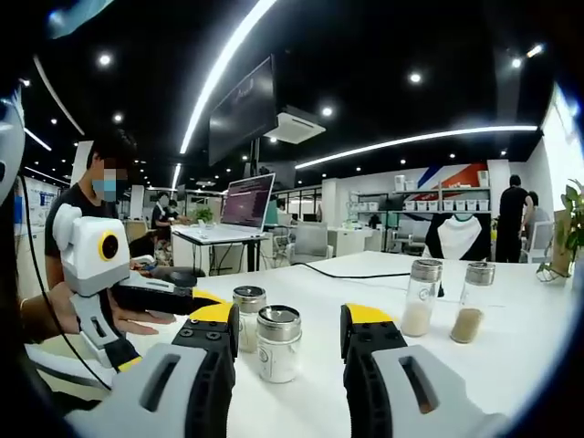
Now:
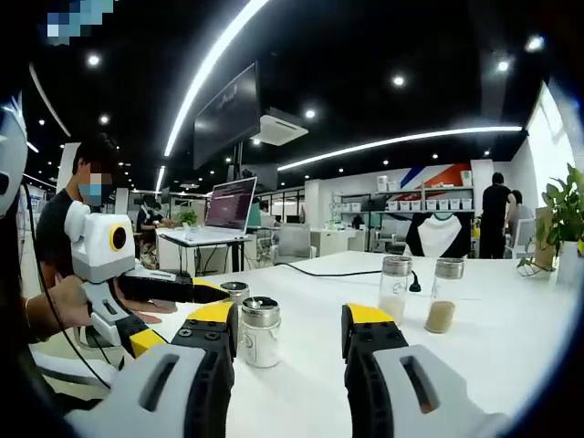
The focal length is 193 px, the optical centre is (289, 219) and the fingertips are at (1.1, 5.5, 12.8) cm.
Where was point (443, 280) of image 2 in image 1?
[474, 286]
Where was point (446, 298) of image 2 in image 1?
[474, 306]
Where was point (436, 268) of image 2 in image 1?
[467, 273]
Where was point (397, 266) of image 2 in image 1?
[427, 271]
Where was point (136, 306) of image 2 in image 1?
[132, 315]
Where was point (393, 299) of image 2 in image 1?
[420, 306]
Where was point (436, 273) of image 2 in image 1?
[466, 278]
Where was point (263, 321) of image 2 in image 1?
[282, 335]
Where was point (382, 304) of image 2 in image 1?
[408, 311]
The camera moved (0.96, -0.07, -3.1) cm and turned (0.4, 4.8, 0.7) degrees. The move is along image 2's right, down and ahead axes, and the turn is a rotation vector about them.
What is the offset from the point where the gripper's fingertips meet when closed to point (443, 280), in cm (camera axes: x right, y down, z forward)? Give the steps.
In image 1: (474, 286)
Lens distortion: too large to triangulate
Estimated depth ~ 21.8 cm
Right of the camera ~ 24.1 cm
Down from the camera ~ 9.6 cm
Offset = (right, down, depth) - fingertips = (24.1, 9.6, 21.8) - (1.1, 5.5, 12.8) = (23.0, 4.1, 9.0) cm
Would the fingertips close on that exact spot? no
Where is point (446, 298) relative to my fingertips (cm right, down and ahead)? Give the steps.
In image 1: (474, 306)
Lens distortion: too large to triangulate
Estimated depth ~ 20.9 cm
Right of the camera ~ 24.8 cm
Down from the camera ~ 12.6 cm
Offset = (right, down, depth) - fingertips = (24.8, 12.6, 20.9) - (1.1, 5.5, 12.8) = (23.7, 7.1, 8.1) cm
Would the fingertips close on that exact spot? no
